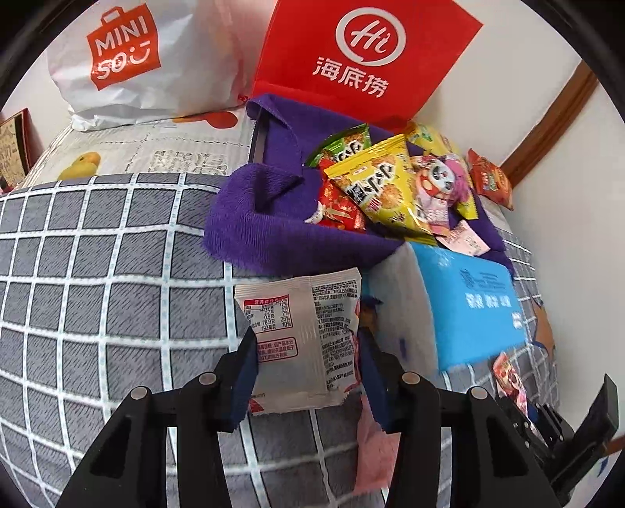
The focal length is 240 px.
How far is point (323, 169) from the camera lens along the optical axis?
7.26 inches

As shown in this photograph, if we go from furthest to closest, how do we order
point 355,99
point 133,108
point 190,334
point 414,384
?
point 355,99 > point 133,108 > point 190,334 > point 414,384

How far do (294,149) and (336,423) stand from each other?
0.245 metres

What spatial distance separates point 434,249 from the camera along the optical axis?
14.7 cm

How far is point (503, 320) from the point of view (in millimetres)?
146

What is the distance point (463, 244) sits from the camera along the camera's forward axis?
0.237 meters

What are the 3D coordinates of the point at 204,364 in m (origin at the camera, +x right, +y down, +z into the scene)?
(-0.060, 0.053, 0.122)

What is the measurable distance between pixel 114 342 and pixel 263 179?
151 mm

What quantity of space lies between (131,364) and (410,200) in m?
0.206

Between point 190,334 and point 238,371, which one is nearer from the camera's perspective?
point 238,371

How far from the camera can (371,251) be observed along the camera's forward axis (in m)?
0.162

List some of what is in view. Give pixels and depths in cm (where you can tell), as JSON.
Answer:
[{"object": "red paper bag", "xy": [363, 59]}, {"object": "purple-towel-lined tray", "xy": [274, 235], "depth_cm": 13.9}, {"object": "blue tissue pack", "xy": [465, 305], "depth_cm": 13.3}, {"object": "white Miniso bag", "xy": [129, 59]}, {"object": "yellow triangular bag", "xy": [381, 192], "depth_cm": 15.4}, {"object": "silver snack packet", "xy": [301, 332], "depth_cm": 10.4}]

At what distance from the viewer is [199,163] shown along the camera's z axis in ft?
0.624

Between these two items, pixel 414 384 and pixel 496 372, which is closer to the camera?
pixel 414 384

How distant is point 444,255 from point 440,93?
16.89 inches

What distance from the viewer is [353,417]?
13.3 centimetres

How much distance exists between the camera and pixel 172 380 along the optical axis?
11.1 centimetres

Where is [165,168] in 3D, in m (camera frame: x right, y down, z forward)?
(-0.129, -0.093, 0.174)
